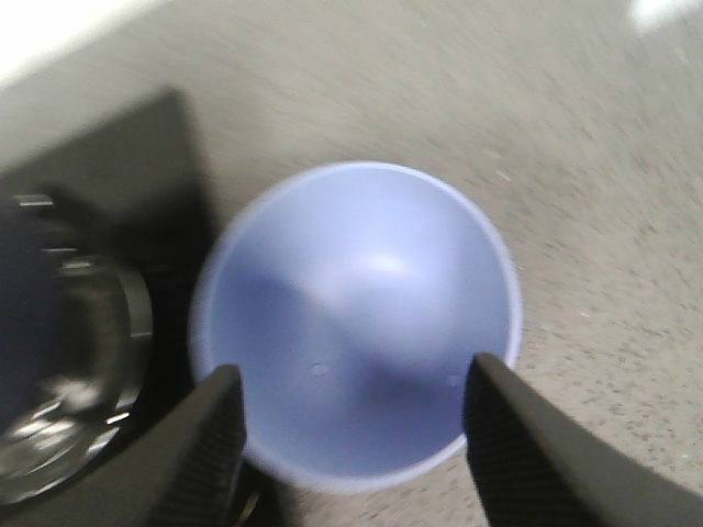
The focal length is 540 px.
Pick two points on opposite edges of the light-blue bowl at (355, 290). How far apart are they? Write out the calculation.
True span ~ 15.5 cm
Opposite edges: (275, 188), (443, 459)
Span in the image = sqrt((443 - 275)**2 + (459 - 188)**2) = 319 px
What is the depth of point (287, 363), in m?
0.287
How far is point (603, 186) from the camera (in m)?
0.303
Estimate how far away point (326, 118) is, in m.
0.379
